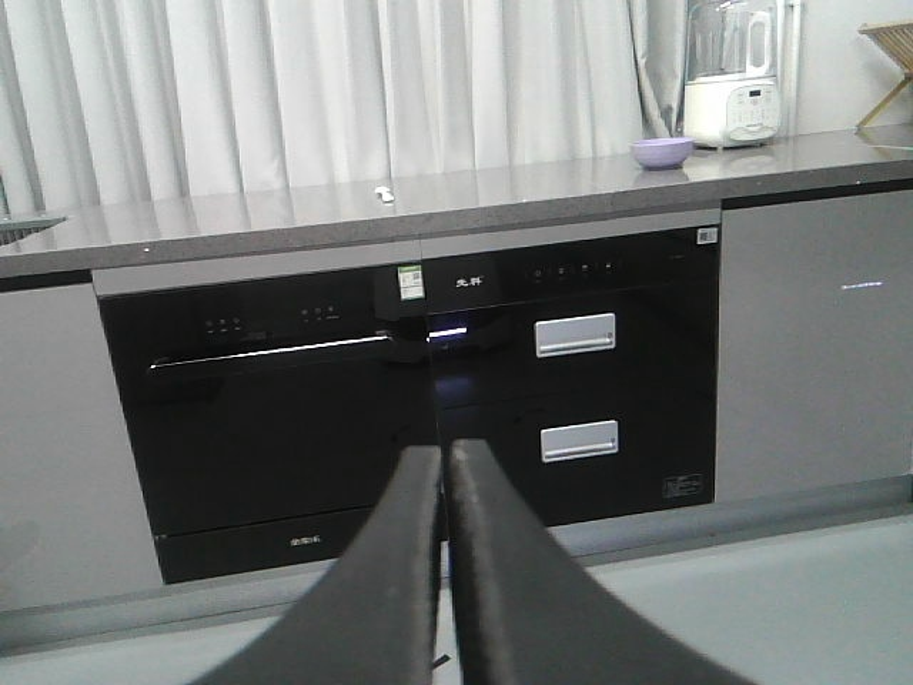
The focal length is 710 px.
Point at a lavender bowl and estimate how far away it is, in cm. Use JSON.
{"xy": [661, 153], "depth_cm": 150.8}
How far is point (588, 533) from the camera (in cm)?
156.5
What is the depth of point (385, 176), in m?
1.910
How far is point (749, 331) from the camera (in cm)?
146.1
